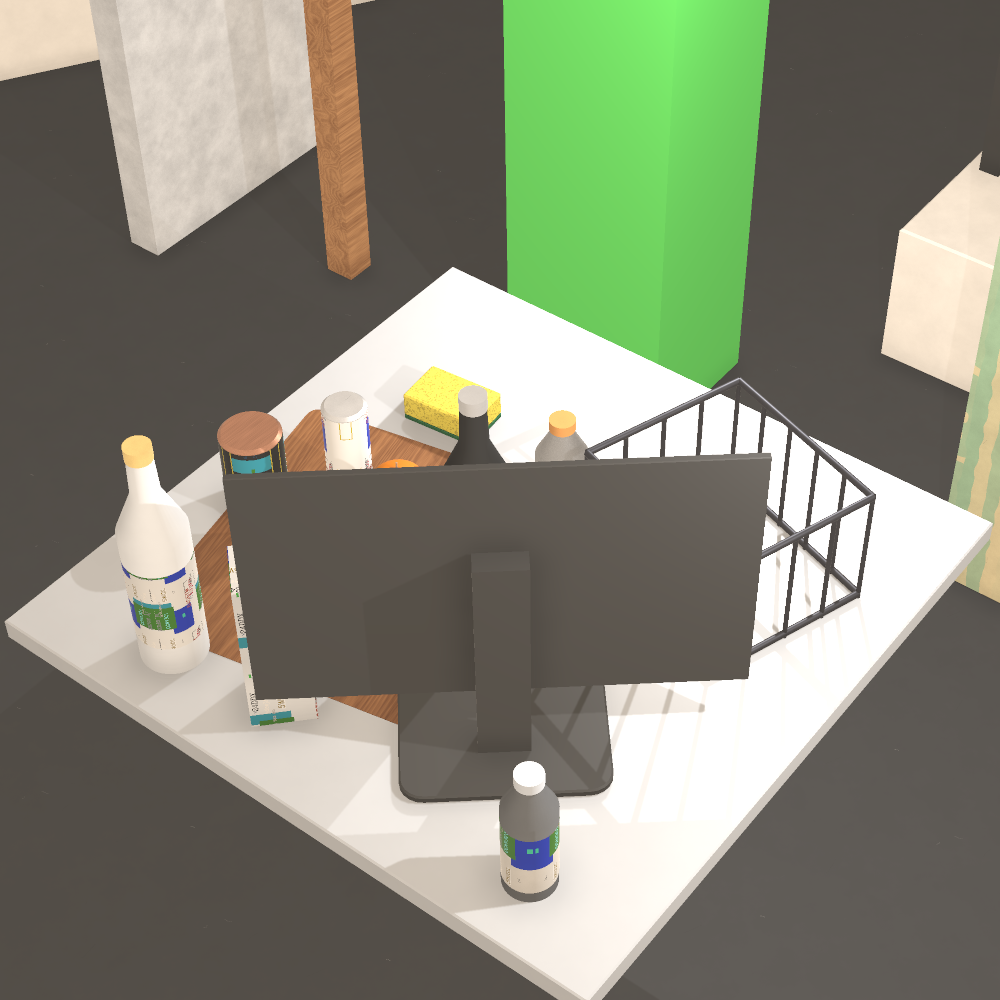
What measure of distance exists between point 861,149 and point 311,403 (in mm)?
2070

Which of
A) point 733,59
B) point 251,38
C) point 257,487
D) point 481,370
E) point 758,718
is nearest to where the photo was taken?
point 257,487

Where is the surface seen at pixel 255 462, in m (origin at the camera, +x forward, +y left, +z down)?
(2.304, 0.275, -0.042)

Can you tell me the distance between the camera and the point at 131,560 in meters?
2.09

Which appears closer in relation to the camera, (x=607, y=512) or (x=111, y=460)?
(x=607, y=512)

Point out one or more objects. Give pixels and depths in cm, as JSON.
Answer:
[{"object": "sponge", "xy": [441, 402], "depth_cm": 245.7}, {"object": "monitor", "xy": [499, 600], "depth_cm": 194.9}]

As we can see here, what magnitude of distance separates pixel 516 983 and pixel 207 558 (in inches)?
33.81

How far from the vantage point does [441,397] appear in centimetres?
246.4

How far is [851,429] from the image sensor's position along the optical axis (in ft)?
11.89

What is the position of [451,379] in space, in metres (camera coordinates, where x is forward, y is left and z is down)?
(2.487, 0.059, -0.146)

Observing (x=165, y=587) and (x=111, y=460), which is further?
(x=111, y=460)

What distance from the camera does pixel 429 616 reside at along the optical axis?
2.00 meters

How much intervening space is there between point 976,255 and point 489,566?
185.3 cm

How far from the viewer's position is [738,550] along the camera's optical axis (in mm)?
1953

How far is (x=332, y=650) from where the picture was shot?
6.655 feet

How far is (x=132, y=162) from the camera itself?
3.88 m

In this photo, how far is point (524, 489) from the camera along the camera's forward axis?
74.19 inches

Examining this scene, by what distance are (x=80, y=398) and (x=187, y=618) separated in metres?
1.65
